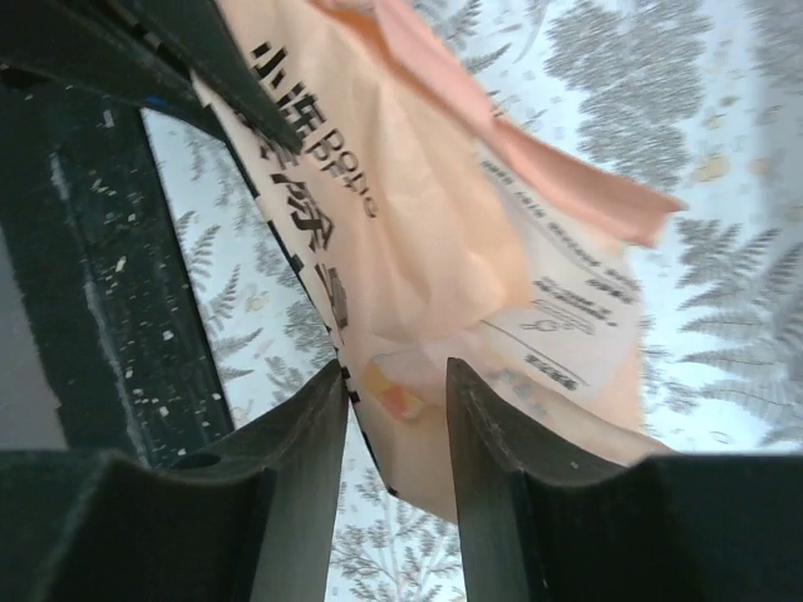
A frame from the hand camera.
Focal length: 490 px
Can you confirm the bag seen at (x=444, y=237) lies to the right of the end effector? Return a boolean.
True

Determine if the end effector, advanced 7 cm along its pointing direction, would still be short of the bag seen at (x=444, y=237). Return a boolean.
False

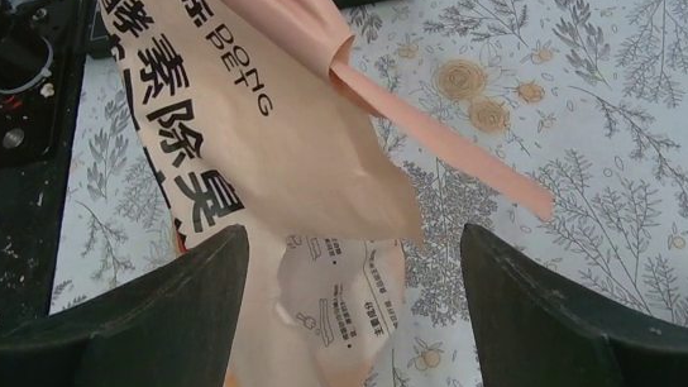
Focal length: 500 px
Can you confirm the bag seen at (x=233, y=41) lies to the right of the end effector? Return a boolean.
False

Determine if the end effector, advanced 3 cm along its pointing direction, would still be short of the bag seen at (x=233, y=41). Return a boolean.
True

